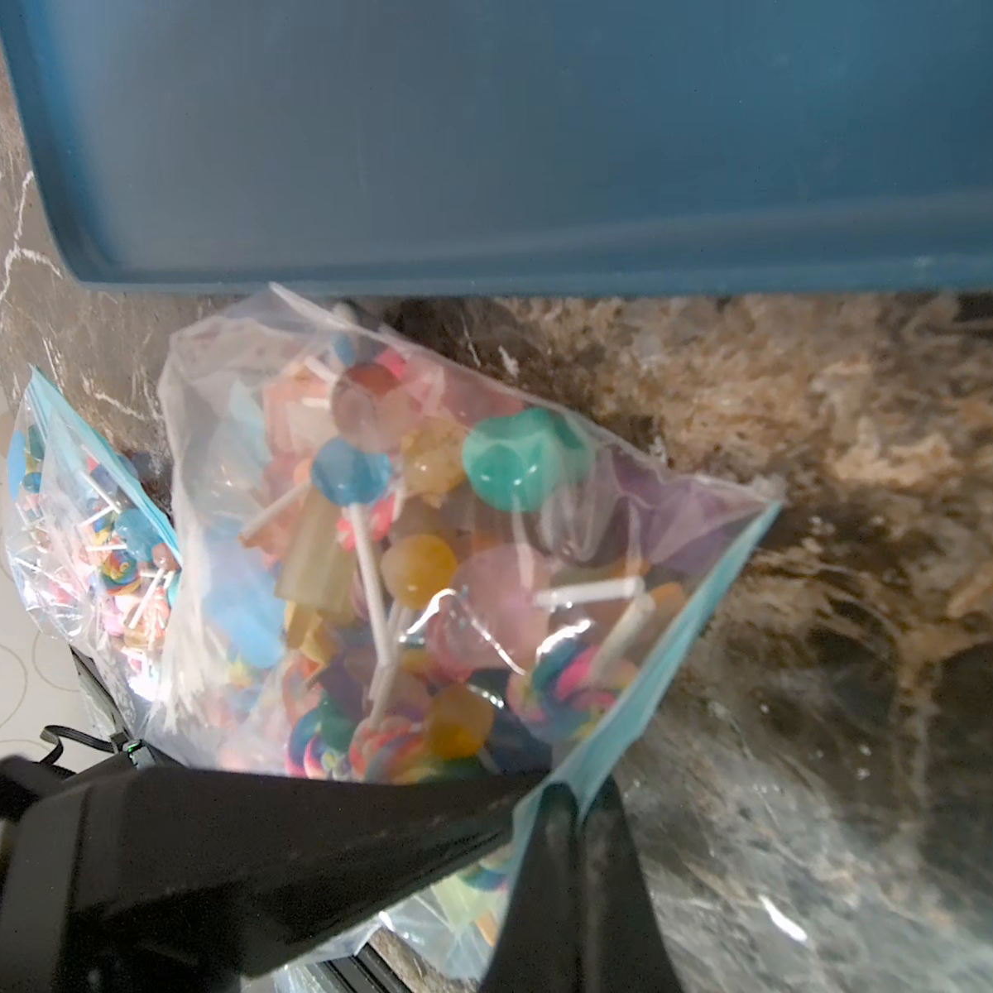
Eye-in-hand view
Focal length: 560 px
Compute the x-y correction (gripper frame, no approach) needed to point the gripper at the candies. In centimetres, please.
3 centimeters to the left and 2 centimeters up in the gripper's own frame.
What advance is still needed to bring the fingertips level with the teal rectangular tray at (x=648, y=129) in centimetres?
Looks like 3 centimeters.
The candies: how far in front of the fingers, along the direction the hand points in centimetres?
Looks like 3 centimeters.
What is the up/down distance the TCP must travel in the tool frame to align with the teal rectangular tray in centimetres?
Looks like 10 centimeters up.
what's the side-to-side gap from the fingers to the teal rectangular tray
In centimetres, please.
Approximately 1 centimeter to the right.
